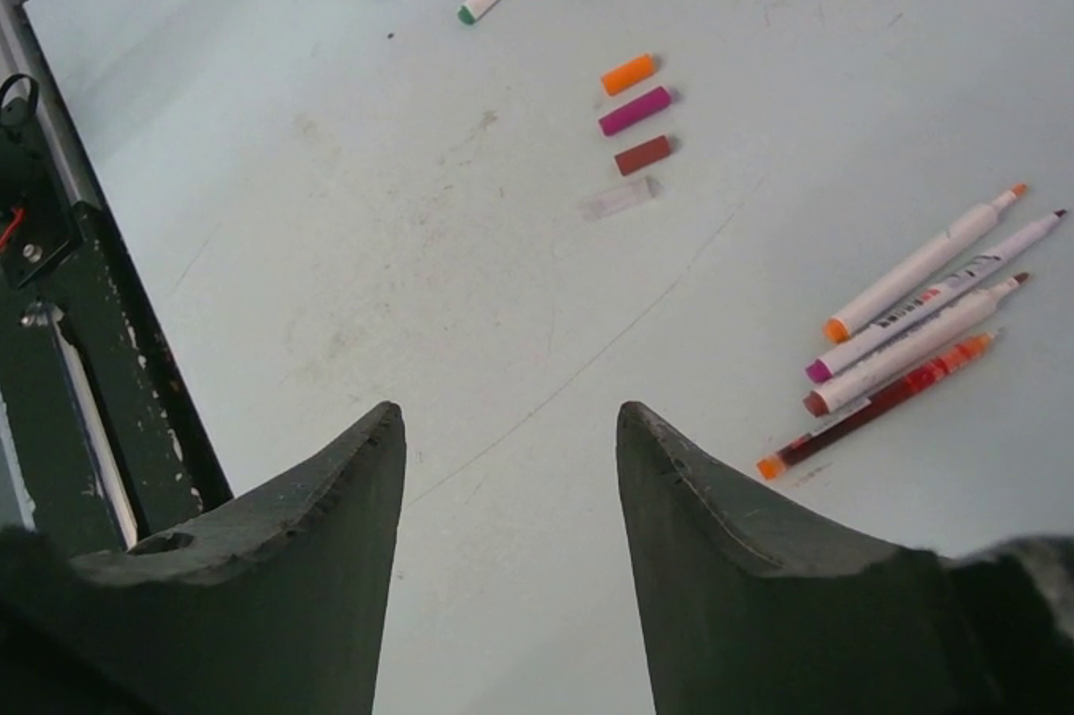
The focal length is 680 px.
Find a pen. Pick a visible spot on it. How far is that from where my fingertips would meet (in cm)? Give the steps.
Where the fingertips would meet: pixel (508, 418), depth ≈ 14.9 cm
Pen: pixel (978, 220), depth ≈ 31.1 cm
Forward = object depth - fingertip depth = 31.1 - 14.9 = 16.2 cm
Right of the fingertips ≈ 21.6 cm
Down from the fingertips ≈ -7.1 cm
Straight-line distance = sqrt(forward^2 + right^2 + down^2) = sqrt(16.2^2 + 21.6^2 + (-7.1)^2) = 27.9 cm
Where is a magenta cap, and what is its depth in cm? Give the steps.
Pixel: (657, 98)
Edges: (602, 128), (669, 93)
Apparent size = sqrt((669 - 602)^2 + (128 - 93)^2) = 76 px
Actual size ≈ 4.2 cm
Depth = focal length * actual size / apparent size = 680 * 4.2 / 76 = 37.6 cm
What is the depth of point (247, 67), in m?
0.532
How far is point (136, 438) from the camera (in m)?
0.452
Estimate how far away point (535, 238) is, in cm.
39.7
